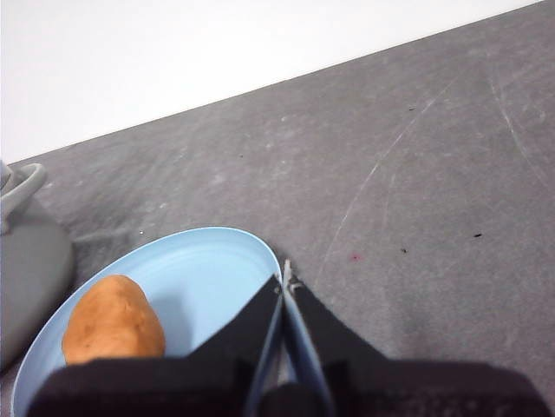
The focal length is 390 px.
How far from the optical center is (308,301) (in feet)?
0.347

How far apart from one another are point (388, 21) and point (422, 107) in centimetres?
28.8

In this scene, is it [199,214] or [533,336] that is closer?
[533,336]

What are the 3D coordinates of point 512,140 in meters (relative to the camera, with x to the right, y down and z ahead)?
(0.207, -0.061, 0.357)

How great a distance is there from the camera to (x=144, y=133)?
2.444 feet

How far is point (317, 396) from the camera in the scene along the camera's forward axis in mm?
77

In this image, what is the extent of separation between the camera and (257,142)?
546 mm

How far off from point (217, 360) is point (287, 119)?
1.773 ft

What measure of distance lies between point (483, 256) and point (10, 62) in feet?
2.918

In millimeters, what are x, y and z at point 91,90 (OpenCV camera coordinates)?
(-386, -233, 787)

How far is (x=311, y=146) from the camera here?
0.482 m

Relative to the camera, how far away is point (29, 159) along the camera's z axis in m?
0.856

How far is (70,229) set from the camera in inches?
19.79

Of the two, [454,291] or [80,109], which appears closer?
[454,291]

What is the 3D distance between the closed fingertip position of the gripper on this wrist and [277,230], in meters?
0.231

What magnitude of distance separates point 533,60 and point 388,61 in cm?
22.2

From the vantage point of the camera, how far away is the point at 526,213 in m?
0.283

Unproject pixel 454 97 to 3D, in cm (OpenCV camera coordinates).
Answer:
(19.9, -12.8, 46.0)

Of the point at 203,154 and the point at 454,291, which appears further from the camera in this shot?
the point at 203,154

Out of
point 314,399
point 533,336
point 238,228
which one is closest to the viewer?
point 314,399

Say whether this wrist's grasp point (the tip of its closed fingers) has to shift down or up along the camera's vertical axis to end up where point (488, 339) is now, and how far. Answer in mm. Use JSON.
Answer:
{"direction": "down", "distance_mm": 48}

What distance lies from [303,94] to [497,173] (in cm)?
38.0

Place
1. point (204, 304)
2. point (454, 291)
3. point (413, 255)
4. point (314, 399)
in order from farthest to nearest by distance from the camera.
point (204, 304), point (413, 255), point (454, 291), point (314, 399)

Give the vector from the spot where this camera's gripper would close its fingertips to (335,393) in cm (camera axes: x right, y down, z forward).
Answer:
(0.9, 0.6, -6.7)

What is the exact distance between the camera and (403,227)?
31.3 centimetres

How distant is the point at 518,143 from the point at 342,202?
163 mm

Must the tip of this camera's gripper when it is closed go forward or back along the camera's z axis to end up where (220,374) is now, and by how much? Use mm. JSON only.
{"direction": "back", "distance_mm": 79}
